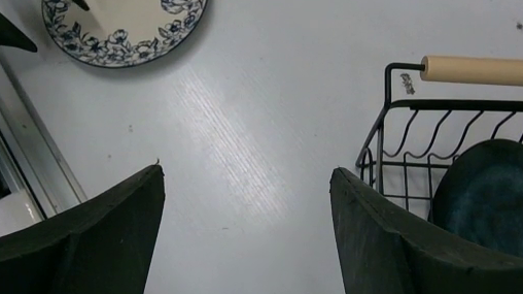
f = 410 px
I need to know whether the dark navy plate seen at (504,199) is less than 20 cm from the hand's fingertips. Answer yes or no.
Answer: No
